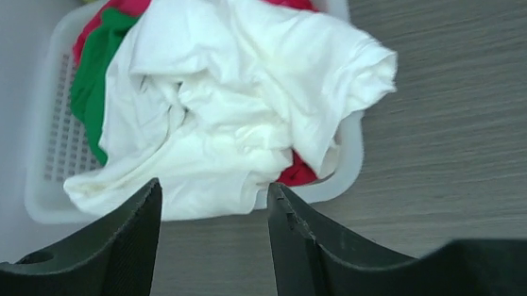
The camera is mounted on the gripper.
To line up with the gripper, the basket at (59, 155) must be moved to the right in this image.
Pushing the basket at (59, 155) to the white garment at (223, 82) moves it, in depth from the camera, closer
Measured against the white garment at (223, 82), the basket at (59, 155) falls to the left in the image.
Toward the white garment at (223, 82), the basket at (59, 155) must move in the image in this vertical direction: up.
